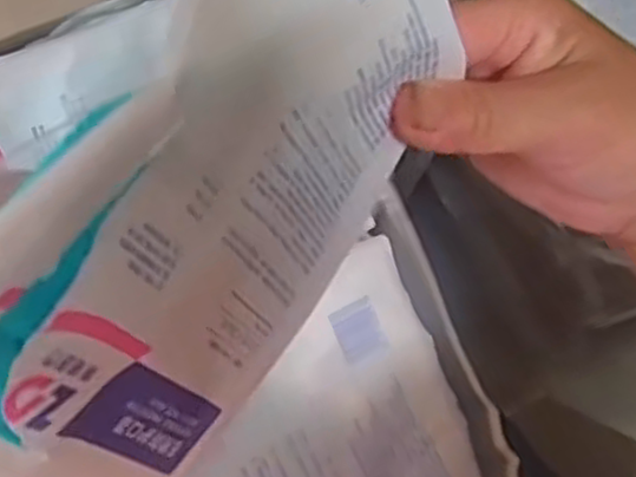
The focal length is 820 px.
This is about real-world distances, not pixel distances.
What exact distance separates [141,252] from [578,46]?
0.166m

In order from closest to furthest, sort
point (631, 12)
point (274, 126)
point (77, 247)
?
1. point (77, 247)
2. point (274, 126)
3. point (631, 12)

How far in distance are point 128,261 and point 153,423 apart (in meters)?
0.060

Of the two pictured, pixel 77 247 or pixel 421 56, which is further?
pixel 421 56

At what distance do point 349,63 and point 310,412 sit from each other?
0.170 meters

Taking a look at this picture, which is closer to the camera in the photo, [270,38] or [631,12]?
[270,38]

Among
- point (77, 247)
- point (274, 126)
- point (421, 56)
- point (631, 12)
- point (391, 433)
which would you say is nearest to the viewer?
point (77, 247)

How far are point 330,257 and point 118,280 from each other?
0.092m

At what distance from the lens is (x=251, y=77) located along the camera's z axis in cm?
18.3

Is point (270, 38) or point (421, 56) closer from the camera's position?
point (270, 38)

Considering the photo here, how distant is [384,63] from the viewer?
223mm

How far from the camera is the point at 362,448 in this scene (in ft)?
1.140

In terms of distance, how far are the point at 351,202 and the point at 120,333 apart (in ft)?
0.311

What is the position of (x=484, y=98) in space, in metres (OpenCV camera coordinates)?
(0.051, -0.043, 0.256)

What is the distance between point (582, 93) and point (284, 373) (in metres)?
0.156

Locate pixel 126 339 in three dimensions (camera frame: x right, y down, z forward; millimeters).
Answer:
(-43, 22, 184)

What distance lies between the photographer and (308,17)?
0.191m

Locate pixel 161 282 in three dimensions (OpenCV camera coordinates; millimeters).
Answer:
(-36, 10, 186)

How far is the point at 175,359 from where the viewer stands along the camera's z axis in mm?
207

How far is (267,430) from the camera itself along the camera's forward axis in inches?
13.13

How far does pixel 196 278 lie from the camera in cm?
19.8

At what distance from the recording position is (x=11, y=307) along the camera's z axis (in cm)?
15.6

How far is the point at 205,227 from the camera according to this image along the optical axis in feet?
0.631
